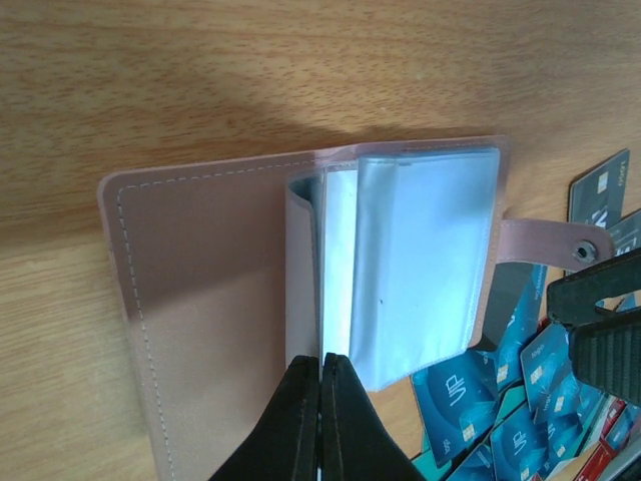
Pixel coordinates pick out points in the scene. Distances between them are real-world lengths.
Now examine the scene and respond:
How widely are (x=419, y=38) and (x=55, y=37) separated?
10.7cm

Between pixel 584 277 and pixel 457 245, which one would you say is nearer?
pixel 584 277

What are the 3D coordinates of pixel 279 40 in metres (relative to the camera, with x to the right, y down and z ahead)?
(-0.011, -0.056, 0.111)

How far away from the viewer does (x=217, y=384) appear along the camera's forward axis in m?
0.133

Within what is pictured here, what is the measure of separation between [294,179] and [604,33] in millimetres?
170

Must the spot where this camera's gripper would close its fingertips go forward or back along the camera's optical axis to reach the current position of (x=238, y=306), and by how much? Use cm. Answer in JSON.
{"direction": "forward", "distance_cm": 3.2}

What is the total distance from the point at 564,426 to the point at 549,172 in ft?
0.703

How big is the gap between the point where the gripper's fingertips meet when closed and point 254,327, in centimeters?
4.3

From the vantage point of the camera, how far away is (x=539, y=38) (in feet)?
0.530

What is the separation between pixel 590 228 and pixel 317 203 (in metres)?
0.116

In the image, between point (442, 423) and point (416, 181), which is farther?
point (442, 423)

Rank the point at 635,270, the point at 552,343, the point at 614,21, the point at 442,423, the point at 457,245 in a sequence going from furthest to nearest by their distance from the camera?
1. the point at 552,343
2. the point at 442,423
3. the point at 614,21
4. the point at 457,245
5. the point at 635,270

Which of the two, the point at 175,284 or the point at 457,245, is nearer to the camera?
the point at 175,284

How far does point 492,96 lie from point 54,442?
0.196 metres

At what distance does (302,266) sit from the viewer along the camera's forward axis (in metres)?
0.121

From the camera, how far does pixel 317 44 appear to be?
0.117 meters

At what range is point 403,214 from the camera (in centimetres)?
14.0

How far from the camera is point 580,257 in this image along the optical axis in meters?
0.162

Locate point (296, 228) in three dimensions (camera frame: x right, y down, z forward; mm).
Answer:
(-6, -3, 122)

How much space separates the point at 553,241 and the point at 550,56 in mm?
80

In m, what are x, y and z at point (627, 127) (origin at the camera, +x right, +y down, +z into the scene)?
(0.173, -0.061, 0.217)

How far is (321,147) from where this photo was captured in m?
0.129

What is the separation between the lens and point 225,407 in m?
0.137

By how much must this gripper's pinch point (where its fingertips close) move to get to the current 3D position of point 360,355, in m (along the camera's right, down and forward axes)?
(0.016, 0.012, 0.059)

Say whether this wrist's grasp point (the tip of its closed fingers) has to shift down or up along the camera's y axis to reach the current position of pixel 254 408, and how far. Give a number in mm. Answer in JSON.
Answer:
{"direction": "down", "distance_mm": 29}

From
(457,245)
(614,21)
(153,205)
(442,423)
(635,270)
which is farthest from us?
(442,423)

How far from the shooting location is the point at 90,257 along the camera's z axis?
0.105 metres
